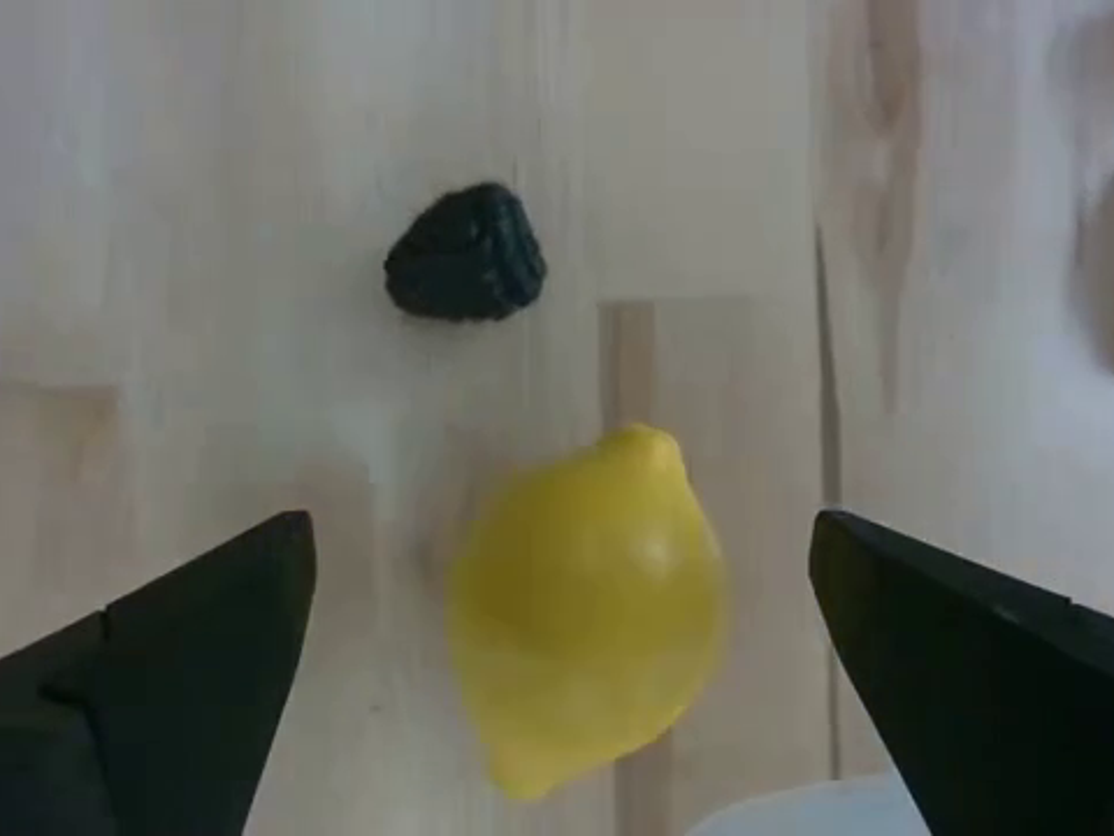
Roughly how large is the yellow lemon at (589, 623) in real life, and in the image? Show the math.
Actual size ≈ 4.5 cm
Opposite edges: (529, 472), (639, 746)
Size in the image = √((639 - 529)² + (746 - 472)²) = 295 px
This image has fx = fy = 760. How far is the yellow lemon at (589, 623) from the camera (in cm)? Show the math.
Distance from the camera = focal length · actual size / size in the image = 760 · 4.5 / 295 = 11.6 cm
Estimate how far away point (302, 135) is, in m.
0.14
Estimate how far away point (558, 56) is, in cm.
14.4
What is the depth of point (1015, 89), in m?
0.15
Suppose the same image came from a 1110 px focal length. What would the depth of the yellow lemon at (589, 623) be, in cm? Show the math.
Distance from the camera = focal length · actual size / size in the image = 1110 · 4.5 / 295 = 16.9 cm
